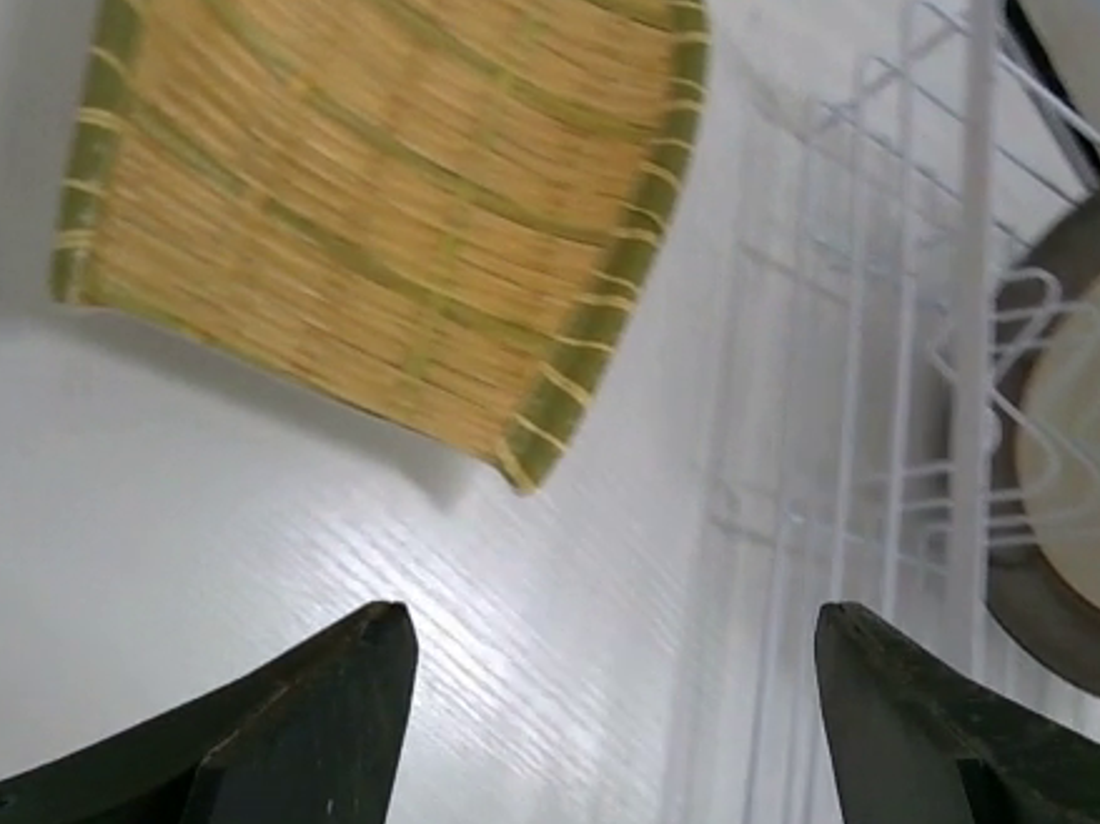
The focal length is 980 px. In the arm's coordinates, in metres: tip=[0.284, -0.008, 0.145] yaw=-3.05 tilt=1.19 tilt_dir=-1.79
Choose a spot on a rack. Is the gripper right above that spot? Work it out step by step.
Rack: at (928, 174)
Going straight down, the gripper lands at: (310, 658)
Gap right in the picture ≈ 0.271 m
Gap up in the picture ≈ 0.230 m
Picture right, in the arm's axes = (cos(yaw), sin(yaw)) = (cos(-3.05), sin(-3.05)) = (-0.996, -0.091)
Picture up, in the arm's axes = (-sin(yaw), cos(yaw)) = (0.091, -0.996)
Move = gap right · picture right + gap up · picture up = 0.271 · (-0.996, -0.091) + 0.230 · (0.091, -0.996) = (-0.249, -0.254) m
Target = tip + move = (0.284, -0.008) + (-0.249, -0.254) = (0.035, -0.262) m
Length of the move = √((-0.249)² + (-0.254)²) = 0.356 m
Lined up (within 0.02 m)? 0.356 ≥ 0.02, so no
